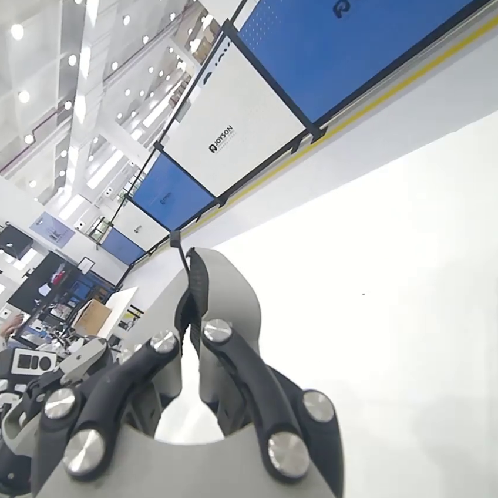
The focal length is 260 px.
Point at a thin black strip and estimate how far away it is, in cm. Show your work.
Location: (229, 30)
Opposite edges: (223, 23), (316, 135)
Apparent span = √((316 - 223)² + (135 - 23)²) = 146 px
Actual span ≈ 91.0 cm
Depth = focal length × actual span / apparent span = 260 × 91.0 / 146 = 162.1 cm
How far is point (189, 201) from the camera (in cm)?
298.5
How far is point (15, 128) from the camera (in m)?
4.188
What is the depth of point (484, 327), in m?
0.190
